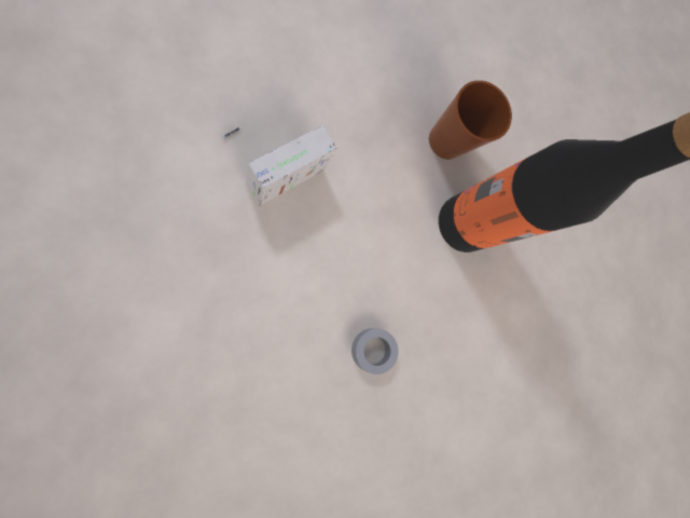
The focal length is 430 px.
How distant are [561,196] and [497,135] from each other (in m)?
0.160

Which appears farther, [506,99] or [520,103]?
[520,103]

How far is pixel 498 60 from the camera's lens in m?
0.598

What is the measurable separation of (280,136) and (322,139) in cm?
8.7

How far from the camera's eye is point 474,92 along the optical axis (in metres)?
0.496

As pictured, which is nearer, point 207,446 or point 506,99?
point 207,446

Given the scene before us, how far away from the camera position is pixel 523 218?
40.0 centimetres

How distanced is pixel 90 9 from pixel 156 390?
0.418 m

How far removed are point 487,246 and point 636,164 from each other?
0.674ft

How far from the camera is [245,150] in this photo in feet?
1.613

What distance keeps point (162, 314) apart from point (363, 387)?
237 mm

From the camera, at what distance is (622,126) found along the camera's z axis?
2.101ft

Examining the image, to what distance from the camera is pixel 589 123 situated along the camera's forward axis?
2.050 ft

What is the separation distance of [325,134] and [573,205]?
0.242m

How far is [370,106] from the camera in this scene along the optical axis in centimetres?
53.9

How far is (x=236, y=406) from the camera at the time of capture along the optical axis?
45.6 cm

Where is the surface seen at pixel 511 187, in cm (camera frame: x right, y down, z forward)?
(15.6, -6.7, 40.0)

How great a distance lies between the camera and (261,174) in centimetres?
41.9

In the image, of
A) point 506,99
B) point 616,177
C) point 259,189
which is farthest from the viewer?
point 506,99

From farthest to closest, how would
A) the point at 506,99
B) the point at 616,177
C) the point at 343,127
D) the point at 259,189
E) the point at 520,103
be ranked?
the point at 520,103 > the point at 343,127 > the point at 506,99 > the point at 259,189 > the point at 616,177

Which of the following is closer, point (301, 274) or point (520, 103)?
point (301, 274)

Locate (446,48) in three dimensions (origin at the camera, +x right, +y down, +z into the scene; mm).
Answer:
(138, -286, 578)

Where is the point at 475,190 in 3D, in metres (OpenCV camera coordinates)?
(0.144, -0.075, 0.468)
